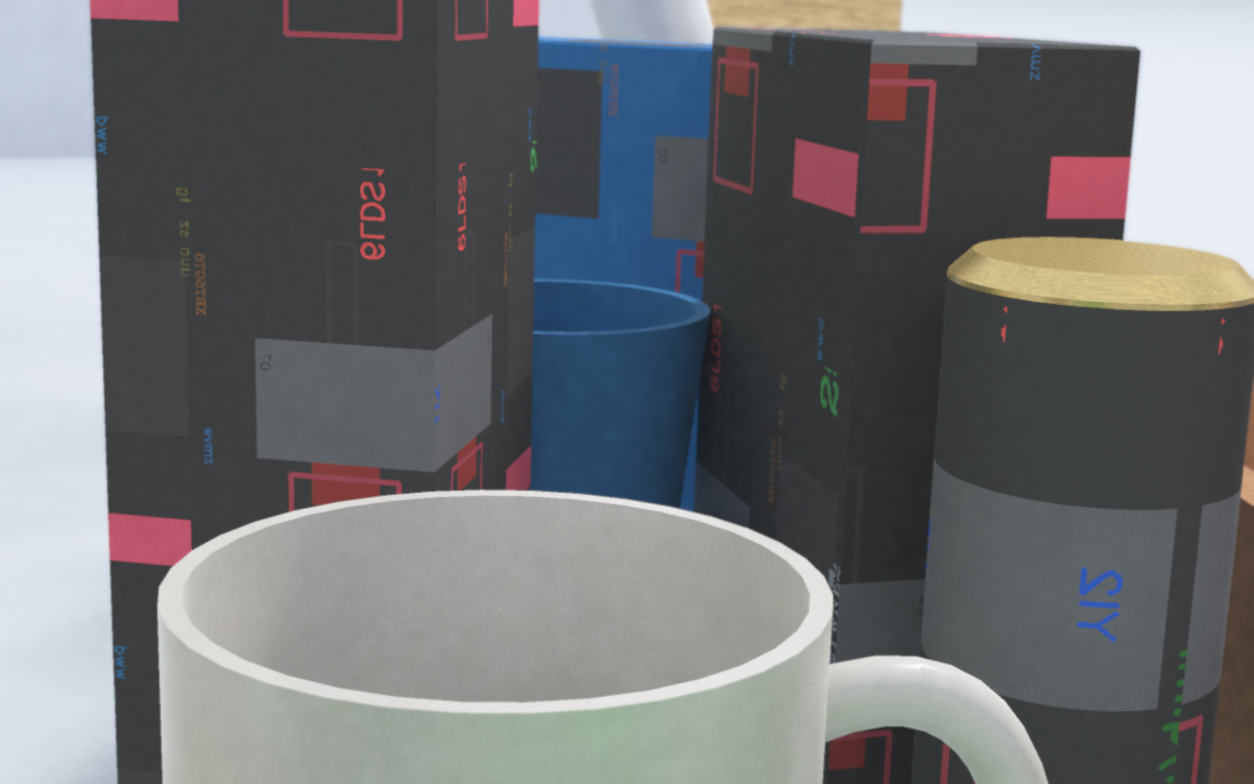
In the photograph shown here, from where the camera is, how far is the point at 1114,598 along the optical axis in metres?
0.295

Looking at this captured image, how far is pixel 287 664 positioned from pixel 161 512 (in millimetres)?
73

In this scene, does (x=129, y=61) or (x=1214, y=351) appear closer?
(x=1214, y=351)

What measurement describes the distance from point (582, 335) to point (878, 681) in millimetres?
162

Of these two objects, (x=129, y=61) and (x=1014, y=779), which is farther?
(x=129, y=61)

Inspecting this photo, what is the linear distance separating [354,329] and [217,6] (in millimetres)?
60

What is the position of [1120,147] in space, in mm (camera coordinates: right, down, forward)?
(97, -48, 351)

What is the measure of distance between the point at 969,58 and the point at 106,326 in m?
0.168

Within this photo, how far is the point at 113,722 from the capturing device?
430mm

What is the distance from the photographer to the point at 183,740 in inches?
8.49

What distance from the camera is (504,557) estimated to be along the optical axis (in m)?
0.279

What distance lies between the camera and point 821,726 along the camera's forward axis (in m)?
0.228

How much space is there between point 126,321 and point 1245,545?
0.232 metres

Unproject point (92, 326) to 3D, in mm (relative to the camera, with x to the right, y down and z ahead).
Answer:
(-274, -33, 913)

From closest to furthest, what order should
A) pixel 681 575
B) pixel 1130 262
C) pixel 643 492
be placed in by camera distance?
pixel 681 575 → pixel 1130 262 → pixel 643 492

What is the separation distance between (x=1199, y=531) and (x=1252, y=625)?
0.289 ft

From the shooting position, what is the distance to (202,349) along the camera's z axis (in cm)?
31.9

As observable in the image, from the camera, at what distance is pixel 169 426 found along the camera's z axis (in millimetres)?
323

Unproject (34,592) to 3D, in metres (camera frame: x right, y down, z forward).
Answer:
(-0.173, 0.058, 0.519)

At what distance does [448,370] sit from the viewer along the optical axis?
12.57 inches

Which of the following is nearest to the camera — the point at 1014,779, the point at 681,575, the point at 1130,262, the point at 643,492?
the point at 1014,779

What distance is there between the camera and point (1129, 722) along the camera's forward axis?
300 millimetres
